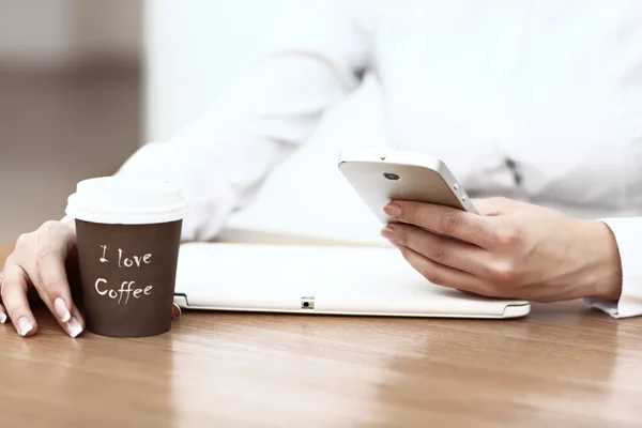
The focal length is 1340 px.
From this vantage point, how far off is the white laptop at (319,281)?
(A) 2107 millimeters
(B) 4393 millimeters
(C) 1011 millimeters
C
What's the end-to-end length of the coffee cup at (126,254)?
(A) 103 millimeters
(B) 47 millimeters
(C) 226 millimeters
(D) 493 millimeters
A
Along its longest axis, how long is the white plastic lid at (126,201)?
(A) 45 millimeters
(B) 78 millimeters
B
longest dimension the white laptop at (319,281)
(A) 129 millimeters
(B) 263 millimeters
B
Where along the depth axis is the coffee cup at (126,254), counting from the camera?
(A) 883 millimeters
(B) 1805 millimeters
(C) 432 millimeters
A
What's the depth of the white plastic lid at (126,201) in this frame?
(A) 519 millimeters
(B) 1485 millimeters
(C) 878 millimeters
C
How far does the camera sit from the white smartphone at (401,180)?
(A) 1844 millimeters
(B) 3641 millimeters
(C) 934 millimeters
C
